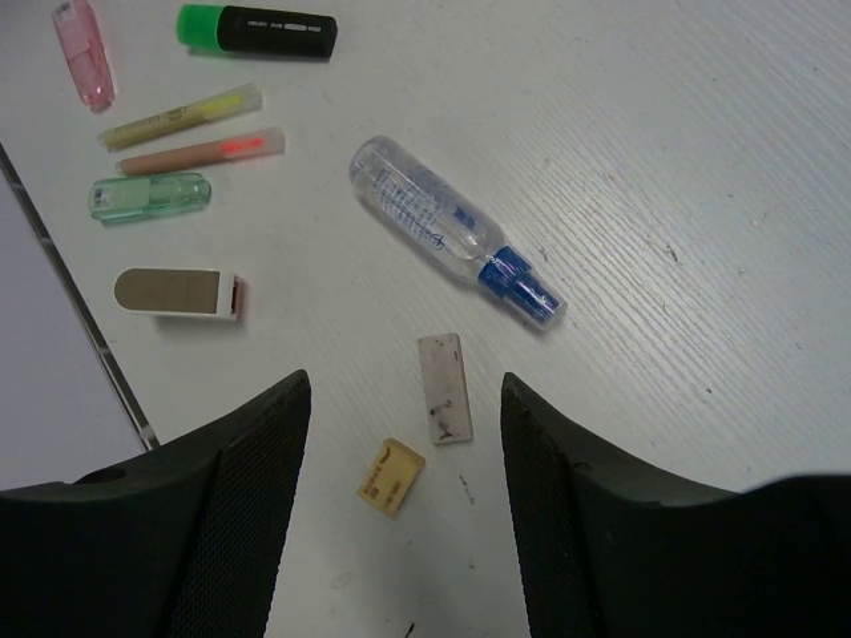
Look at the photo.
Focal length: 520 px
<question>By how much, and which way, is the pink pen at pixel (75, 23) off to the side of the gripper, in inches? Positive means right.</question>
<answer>-9.4</answer>
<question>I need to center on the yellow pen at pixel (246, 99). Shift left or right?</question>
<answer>left</answer>
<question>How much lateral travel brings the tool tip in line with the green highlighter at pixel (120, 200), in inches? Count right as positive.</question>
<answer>-7.4</answer>
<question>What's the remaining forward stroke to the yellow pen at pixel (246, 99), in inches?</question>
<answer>9.0</answer>
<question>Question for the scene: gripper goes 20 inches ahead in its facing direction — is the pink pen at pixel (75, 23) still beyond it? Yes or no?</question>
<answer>No</answer>
